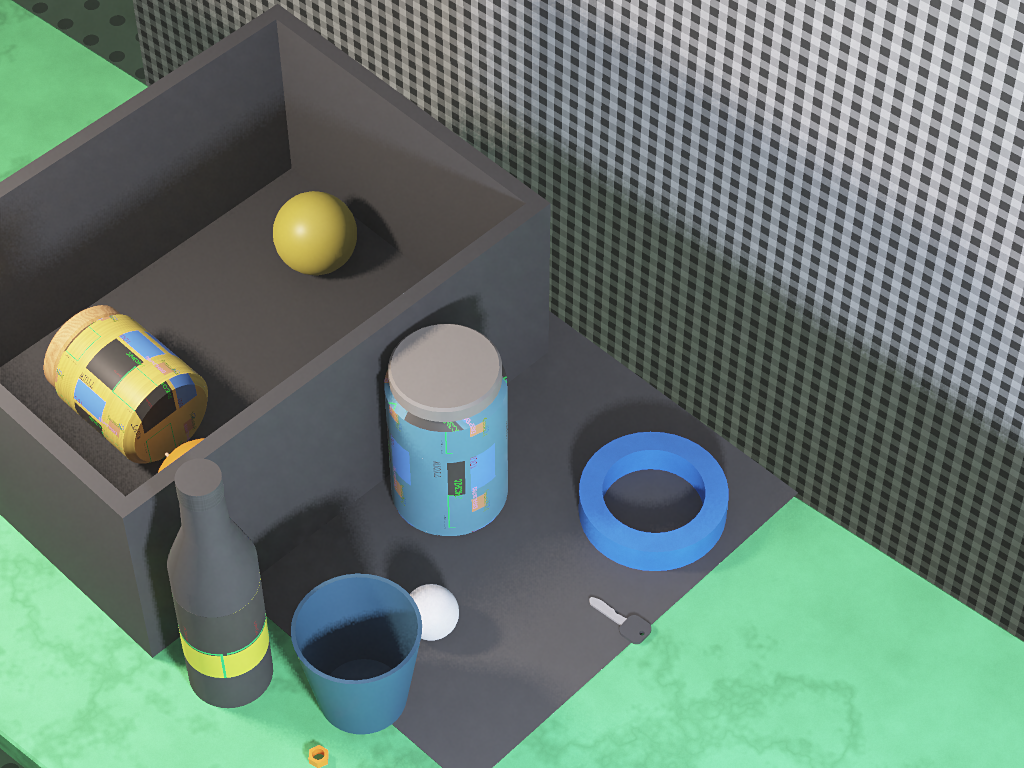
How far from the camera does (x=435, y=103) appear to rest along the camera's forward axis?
8.072 ft

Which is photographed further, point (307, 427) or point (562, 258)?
point (562, 258)

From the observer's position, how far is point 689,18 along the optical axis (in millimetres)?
2117

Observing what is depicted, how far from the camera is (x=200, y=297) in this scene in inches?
78.11

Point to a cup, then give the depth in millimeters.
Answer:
[358, 647], 1762 millimeters

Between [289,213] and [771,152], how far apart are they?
1.477 feet

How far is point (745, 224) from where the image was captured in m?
2.25

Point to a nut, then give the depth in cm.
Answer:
(318,751), 172.5 cm

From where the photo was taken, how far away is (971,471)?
7.387ft

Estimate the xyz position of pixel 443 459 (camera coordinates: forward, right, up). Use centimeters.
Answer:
(176.2, -4.8, -5.3)

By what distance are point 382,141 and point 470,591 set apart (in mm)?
364

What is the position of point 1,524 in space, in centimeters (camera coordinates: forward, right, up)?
(185.0, -37.8, -10.4)

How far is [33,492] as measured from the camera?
1760mm

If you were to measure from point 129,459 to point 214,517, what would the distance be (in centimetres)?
26.6

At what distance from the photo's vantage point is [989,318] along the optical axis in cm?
210.1

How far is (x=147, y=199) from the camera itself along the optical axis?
195.4 cm

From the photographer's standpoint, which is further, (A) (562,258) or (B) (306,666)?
(A) (562,258)

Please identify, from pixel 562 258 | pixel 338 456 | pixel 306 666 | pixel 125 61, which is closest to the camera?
pixel 306 666

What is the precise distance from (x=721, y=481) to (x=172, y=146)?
0.50 m
